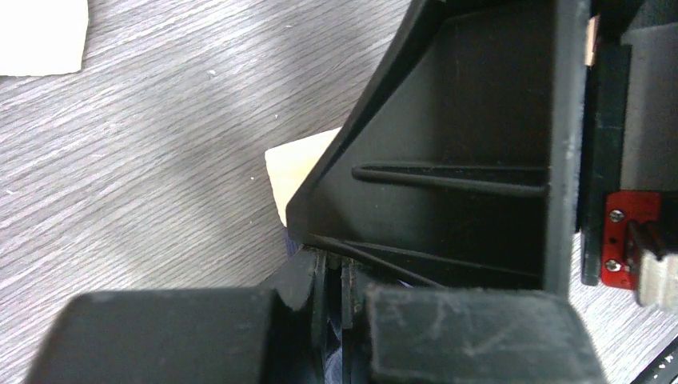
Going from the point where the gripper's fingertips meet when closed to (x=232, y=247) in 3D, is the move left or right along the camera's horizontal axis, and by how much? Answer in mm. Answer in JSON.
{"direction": "left", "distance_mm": 48}

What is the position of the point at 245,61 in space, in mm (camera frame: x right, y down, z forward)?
(-45, -64, 166)

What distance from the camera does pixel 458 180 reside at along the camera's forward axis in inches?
3.01

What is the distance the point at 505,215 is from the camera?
0.231ft

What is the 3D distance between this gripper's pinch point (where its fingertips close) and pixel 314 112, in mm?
66

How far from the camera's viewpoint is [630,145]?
0.225 ft

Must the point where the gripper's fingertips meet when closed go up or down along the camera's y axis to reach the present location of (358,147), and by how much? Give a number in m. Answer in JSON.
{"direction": "up", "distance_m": 0.031}

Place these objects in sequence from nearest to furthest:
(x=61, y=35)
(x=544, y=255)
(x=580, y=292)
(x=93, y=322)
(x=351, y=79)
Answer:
(x=93, y=322)
(x=544, y=255)
(x=61, y=35)
(x=351, y=79)
(x=580, y=292)

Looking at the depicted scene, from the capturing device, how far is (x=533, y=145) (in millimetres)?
67

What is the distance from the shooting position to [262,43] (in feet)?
0.551

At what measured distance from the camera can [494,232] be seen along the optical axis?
0.239ft

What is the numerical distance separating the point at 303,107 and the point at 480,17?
0.115m

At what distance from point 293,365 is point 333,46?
0.162m

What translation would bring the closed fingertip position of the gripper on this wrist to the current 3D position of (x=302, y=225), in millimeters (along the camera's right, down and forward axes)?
(-10, -7, -29)

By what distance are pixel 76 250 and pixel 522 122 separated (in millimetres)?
172

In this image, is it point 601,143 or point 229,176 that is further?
point 229,176

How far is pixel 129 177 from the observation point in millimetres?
152

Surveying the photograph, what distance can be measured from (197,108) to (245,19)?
0.049m

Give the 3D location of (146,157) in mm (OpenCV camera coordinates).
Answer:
(-86, -17, 154)

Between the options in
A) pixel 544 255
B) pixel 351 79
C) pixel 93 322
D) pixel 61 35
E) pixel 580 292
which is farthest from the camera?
pixel 580 292

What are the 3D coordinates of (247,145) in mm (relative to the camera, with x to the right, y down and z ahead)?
(-44, -24, 166)

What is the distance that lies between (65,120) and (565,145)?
17.8 cm

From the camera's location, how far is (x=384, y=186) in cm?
9.2

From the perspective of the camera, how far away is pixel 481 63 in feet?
0.232

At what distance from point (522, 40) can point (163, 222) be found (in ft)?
0.498

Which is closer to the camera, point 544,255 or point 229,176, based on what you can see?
point 544,255

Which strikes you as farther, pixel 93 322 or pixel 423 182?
pixel 423 182
